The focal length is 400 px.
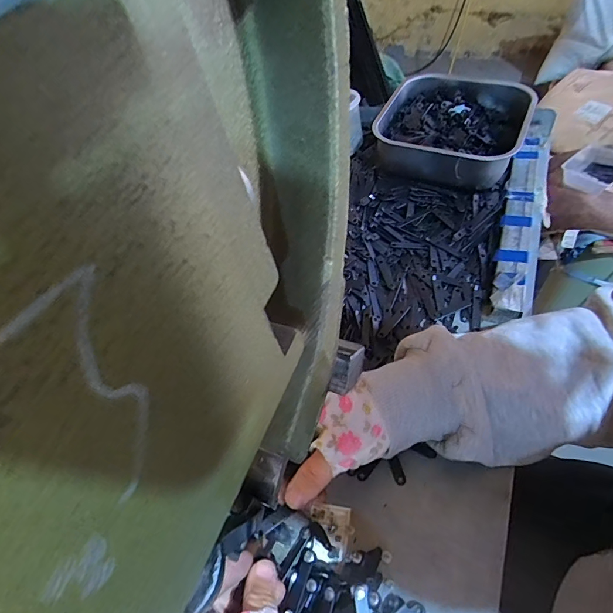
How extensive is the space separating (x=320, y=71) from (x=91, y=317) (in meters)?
0.106

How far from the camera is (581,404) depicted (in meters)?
0.285

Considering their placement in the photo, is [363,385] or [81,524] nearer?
[81,524]

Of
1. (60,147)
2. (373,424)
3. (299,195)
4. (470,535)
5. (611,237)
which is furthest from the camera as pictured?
(611,237)

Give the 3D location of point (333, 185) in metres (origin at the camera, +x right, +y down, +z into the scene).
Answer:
(0.010, -0.044, 0.146)

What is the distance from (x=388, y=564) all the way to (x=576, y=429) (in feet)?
0.555

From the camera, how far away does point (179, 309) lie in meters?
0.083

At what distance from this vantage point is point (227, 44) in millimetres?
120

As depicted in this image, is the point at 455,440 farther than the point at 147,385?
Yes

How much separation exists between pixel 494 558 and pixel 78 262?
34.4 cm

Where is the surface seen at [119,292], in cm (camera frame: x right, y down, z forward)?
(-3.2, -0.2, 6.9)

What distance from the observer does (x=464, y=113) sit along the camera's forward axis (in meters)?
0.526

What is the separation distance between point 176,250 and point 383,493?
31.3 cm

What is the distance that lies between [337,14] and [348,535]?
332 millimetres

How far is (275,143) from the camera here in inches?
5.78

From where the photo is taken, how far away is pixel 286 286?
0.542ft

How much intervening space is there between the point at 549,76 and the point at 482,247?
1.998 metres

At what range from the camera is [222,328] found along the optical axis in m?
0.100

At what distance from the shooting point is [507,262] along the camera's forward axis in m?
0.418

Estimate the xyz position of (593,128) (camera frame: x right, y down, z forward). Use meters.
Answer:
(1.120, -0.693, 1.547)

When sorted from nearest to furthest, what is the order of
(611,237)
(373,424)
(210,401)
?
(210,401), (373,424), (611,237)

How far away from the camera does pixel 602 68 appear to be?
1.767 m
